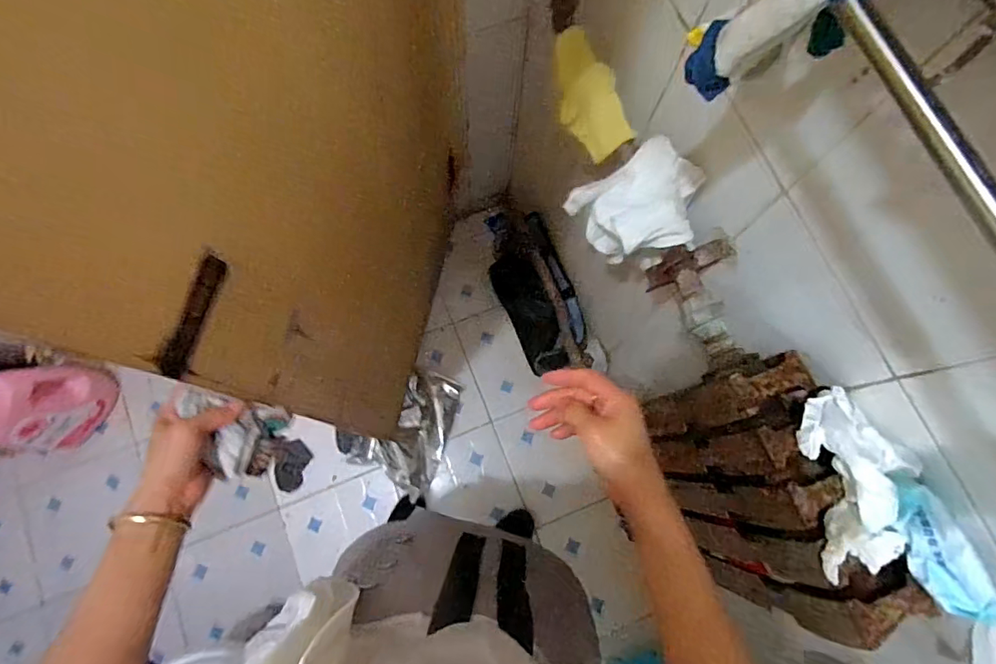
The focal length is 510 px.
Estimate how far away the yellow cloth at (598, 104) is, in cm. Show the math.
Edge pixels: (563, 30), (608, 159)
True span ≈ 17.0 cm
Span in pixels = √((608 - 563)² + (159 - 30)²) = 137 px
Distance from the camera = focal length · true span / span in pixels = 510 · 17.0 / 137 = 63.3 cm
